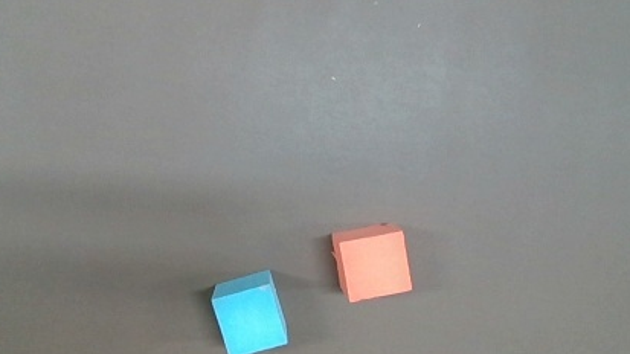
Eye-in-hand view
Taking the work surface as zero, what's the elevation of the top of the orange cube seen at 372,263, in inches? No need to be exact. It reaches 2in.
